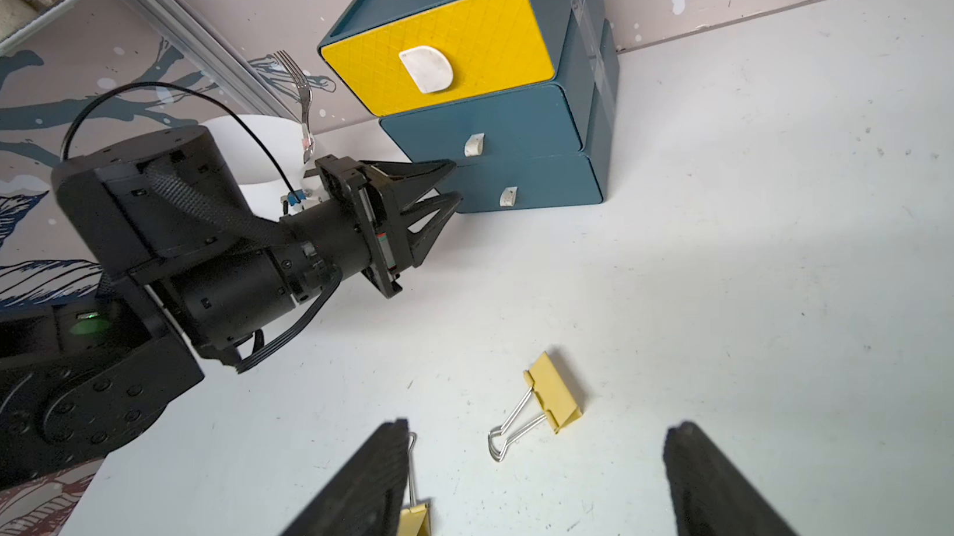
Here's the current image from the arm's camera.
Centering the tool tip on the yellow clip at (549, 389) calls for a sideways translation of 1.0 centimetres to the right.
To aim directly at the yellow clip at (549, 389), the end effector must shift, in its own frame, down.
